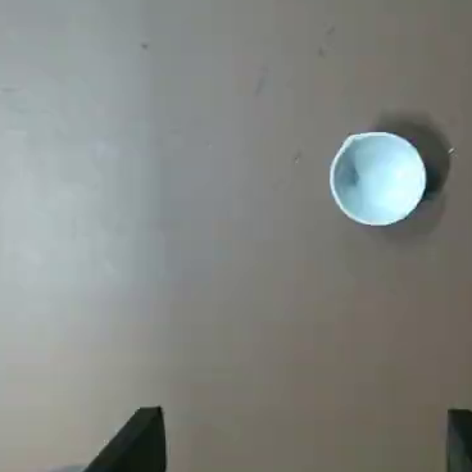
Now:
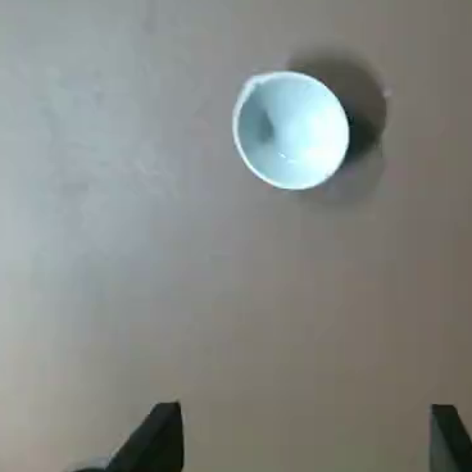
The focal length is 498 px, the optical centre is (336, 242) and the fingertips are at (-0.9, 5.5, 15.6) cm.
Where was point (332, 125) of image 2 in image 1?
[412, 174]
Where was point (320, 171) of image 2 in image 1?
[399, 210]
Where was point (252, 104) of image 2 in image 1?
[345, 157]
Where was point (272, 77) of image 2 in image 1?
[366, 136]
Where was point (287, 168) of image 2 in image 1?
[370, 208]
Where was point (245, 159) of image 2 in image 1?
[338, 202]
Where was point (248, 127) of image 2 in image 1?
[340, 176]
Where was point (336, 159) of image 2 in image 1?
[415, 201]
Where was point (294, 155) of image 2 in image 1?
[375, 198]
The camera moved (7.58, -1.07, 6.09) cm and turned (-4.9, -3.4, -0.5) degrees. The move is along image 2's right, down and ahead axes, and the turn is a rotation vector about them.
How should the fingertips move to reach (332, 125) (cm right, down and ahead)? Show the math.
Match in image 1: (412, 174)
Lens distortion: small
Without the rotation = (412, 174) rotated by (4.9, 3.4, 0.5) degrees = (445, 130)
Shift in x = 445 - 332 = 113 px
Pixels from centre = 445 - 336 = 109 px
Depth = (focal length · move right - pixels from centre · move ahead) / shift = (498 · 7.58 - 109 · 6.09) / 113 = (3774.84 - 663.81) / 113 = 3111.03 / 113 = 27.5 cm
Right of the camera = (x - centre x) · depth / focal length = (332 - 336) · 27.5 / 498 = -0.2 cm
Down from the camera = (y - centre y) · depth / focal length = (125 - 242) · 27.5 / 498 = -6.5 cm
Offset = (right, down, depth) - fingertips = (-0.2, -6.5, 27.5) - (-0.9, 5.5, 15.6) = (0.7, -12.0, 11.9) cm
Is that point where the fingertips would close? no
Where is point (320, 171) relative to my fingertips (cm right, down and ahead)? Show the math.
Match in image 1: (399, 210)
Lens distortion: small
Without the rotation = (399, 210) rotated by (4.9, 3.4, 0.5) degrees = (431, 167)
Shift in x = 431 - 320 = 111 px
Pixels from centre = 431 - 336 = 95 px
Depth = (focal length · move right - pixels from centre · move ahead) / shift = (498 · 7.58 - 95 · 6.09) / 111 = (3774.84 - 578.55) / 111 = 3196.29 / 111 = 28.8 cm
Right of the camera = (x - centre x) · depth / focal length = (320 - 336) · 28.8 / 498 = -0.9 cm
Down from the camera = (y - centre y) · depth / focal length = (171 - 242) · 28.8 / 498 = -4.1 cm
Offset = (right, down, depth) - fingertips = (-0.9, -4.1, 28.8) - (-0.9, 5.5, 15.6) = (0.0, -9.6, 13.2) cm
Is that point where the fingertips would close? no
